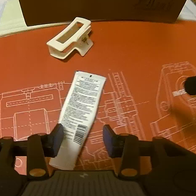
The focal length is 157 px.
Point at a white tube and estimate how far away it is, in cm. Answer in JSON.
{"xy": [81, 114], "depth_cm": 19.5}
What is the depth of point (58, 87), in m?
0.23
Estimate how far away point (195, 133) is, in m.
0.19
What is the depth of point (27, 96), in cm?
21.6
